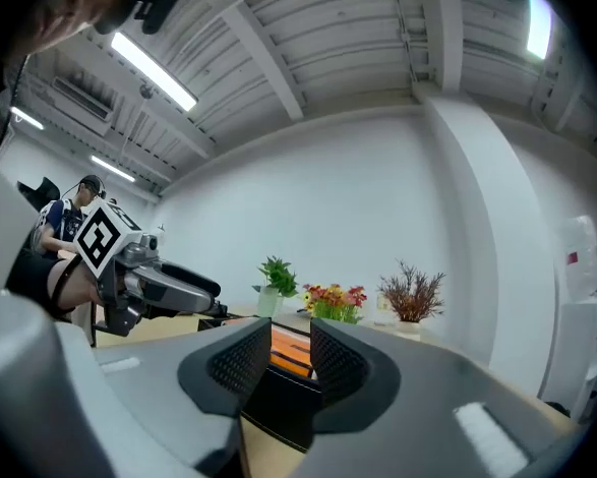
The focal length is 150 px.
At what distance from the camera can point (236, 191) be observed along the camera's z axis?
5.692 ft

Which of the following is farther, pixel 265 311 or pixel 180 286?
pixel 265 311

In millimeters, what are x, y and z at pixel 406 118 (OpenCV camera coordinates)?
(1034, -1160, 1084)

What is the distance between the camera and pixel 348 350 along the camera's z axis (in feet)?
0.220

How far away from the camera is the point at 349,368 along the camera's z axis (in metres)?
0.063

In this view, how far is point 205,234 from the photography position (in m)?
1.815

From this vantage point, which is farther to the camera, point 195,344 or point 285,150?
point 285,150

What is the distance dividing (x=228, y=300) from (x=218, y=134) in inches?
96.04

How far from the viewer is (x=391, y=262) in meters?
0.891

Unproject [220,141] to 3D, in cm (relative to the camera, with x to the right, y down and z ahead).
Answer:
(-128.3, -162.5, 214.5)

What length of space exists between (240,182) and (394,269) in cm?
180.0

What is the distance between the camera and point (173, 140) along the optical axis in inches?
78.57

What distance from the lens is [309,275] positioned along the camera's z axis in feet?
3.701

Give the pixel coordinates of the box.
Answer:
[280, 404]

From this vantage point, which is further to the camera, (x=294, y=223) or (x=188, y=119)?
(x=188, y=119)

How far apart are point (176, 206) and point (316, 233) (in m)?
2.845

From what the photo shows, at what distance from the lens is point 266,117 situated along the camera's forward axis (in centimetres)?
172.6

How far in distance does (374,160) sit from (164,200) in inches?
167.12
